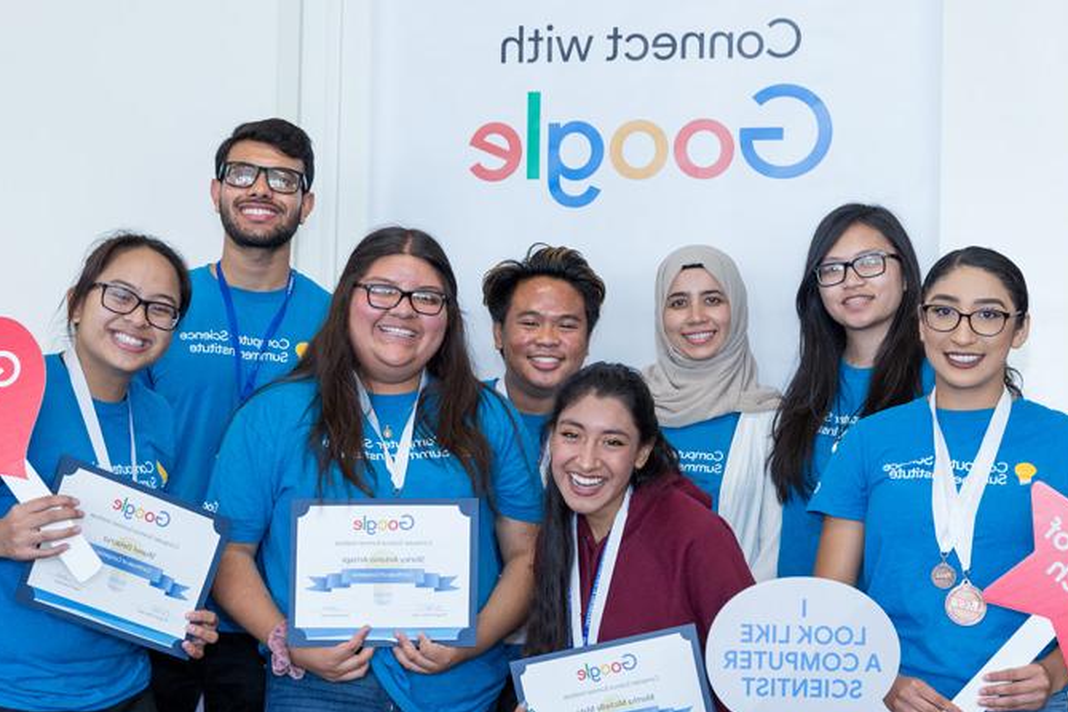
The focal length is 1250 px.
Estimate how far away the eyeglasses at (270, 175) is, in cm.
334.4
